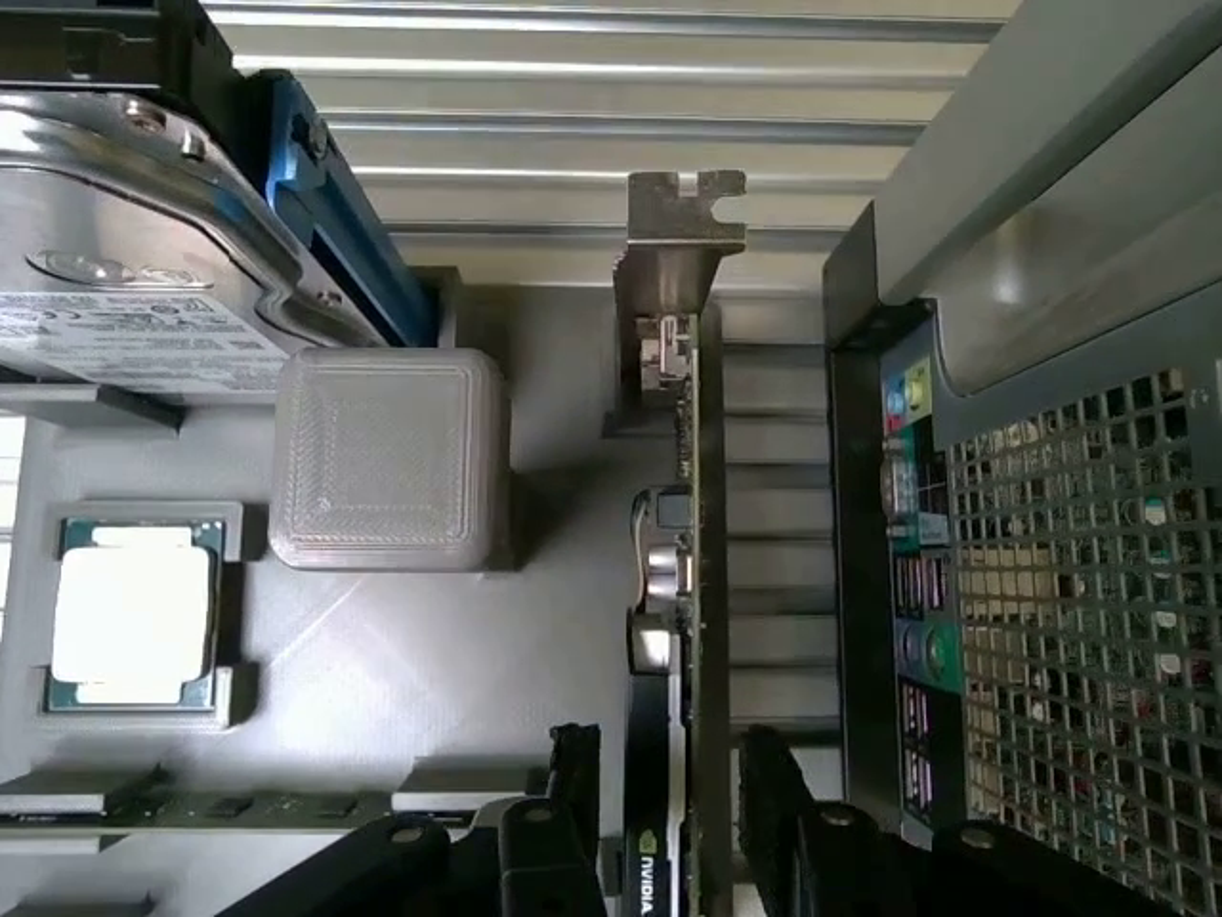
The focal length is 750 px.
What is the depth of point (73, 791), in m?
0.198
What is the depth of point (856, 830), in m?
0.093
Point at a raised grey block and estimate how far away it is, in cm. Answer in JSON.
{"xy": [388, 461], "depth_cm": 9.3}
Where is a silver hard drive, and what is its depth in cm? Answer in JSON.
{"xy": [115, 287], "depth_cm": 13.6}
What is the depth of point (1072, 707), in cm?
13.8
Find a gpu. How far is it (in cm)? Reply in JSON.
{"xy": [694, 553], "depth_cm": 15.3}
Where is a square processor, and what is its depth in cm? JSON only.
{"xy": [134, 614], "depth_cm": 21.1}
